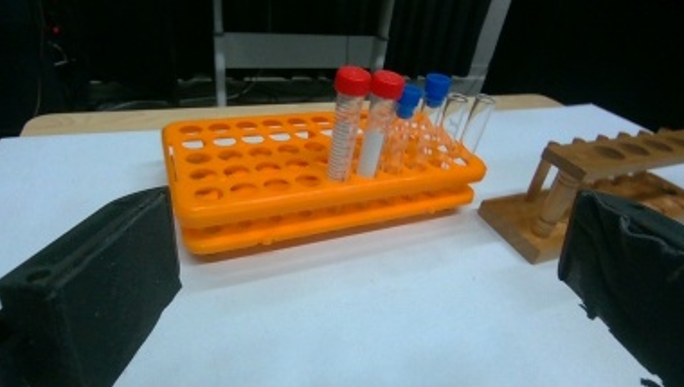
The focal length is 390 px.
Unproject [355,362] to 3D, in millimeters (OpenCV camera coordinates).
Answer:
(7, 94, 217)

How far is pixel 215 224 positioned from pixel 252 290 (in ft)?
0.160

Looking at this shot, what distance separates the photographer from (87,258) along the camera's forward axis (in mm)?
60

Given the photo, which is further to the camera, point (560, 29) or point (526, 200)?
point (560, 29)

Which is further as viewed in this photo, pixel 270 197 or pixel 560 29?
pixel 560 29

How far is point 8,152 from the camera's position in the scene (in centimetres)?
33.4

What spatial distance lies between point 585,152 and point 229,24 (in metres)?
1.914

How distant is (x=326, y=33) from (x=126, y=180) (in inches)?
78.12

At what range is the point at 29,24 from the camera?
107.4cm

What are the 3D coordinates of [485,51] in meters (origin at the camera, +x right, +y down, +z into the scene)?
(0.986, -0.982, 2.703)

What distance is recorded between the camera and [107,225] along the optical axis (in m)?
0.068

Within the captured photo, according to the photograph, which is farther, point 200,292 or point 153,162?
point 153,162

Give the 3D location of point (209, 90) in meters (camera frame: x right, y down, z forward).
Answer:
(-0.709, -0.549, 2.062)

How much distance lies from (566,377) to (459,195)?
0.488 feet

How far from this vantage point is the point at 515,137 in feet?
1.650

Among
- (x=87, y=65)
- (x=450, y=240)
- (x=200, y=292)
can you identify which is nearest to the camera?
(x=200, y=292)

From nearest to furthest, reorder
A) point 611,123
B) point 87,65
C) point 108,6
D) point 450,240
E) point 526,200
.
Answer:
point 450,240 < point 526,200 < point 611,123 < point 108,6 < point 87,65

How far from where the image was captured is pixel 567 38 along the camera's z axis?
1.257m

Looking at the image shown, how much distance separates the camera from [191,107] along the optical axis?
1.902 meters

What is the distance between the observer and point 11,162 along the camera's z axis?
322mm

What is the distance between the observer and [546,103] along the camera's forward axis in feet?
2.280

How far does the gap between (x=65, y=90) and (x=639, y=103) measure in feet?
6.139

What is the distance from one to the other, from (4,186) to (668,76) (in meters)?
1.334
